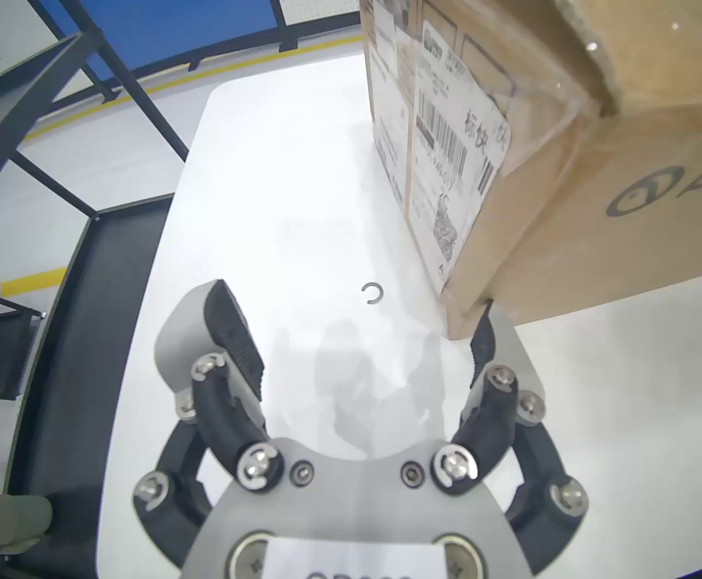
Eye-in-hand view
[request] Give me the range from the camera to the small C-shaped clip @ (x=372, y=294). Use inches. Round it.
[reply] 8 inches
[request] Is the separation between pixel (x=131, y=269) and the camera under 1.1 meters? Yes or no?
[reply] Yes
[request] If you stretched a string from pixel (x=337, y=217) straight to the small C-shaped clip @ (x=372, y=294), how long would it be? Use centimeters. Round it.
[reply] 9 centimeters
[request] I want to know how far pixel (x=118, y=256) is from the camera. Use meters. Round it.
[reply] 0.60 meters
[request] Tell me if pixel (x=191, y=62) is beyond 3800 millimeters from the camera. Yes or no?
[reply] No
